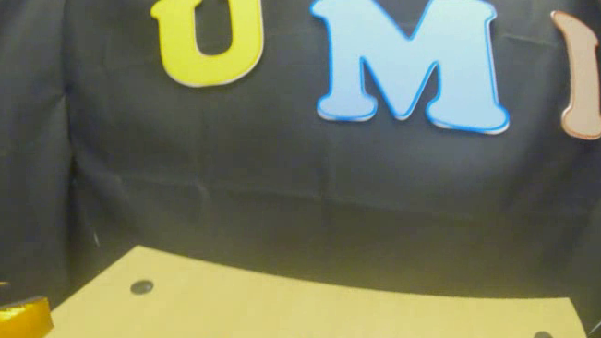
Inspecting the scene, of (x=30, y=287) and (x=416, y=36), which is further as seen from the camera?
(x=30, y=287)

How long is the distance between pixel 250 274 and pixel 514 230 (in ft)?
1.761

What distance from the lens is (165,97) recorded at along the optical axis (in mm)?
630

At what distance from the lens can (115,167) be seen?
0.733m

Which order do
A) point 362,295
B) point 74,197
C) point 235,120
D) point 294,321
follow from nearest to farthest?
point 294,321, point 362,295, point 235,120, point 74,197

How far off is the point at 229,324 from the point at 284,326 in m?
0.092

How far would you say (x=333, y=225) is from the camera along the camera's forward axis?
0.573 metres

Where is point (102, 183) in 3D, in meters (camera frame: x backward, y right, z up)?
(-0.770, -0.584, -0.019)

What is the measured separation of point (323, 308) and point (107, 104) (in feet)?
2.529

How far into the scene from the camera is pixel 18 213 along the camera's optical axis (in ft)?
2.023

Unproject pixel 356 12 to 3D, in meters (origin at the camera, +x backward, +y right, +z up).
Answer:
(-0.470, 0.109, 0.320)

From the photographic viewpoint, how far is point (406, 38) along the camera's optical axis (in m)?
0.453

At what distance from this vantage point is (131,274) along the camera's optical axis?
541mm

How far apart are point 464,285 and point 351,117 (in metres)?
0.417

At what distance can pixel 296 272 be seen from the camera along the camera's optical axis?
2.046 feet

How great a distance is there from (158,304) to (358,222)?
16.15 inches

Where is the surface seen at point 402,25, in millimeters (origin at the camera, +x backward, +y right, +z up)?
(-449, 179, 287)

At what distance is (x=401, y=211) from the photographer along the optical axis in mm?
520

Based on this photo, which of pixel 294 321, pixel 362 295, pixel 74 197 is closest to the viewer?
pixel 294 321

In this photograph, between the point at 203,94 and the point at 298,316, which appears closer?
the point at 298,316

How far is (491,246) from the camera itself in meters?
0.472

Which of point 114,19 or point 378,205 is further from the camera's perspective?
point 114,19

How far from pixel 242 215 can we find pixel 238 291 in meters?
0.191
